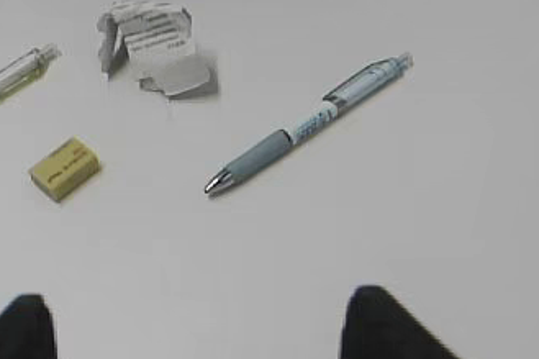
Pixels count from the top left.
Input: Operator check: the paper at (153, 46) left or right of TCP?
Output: Left
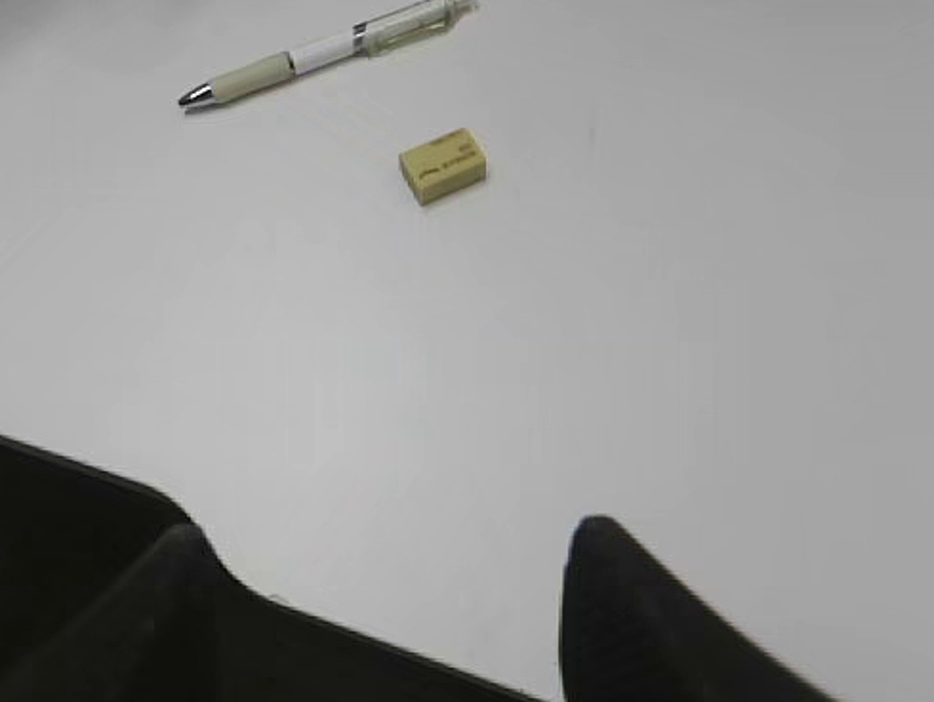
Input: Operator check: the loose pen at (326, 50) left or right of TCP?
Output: Left
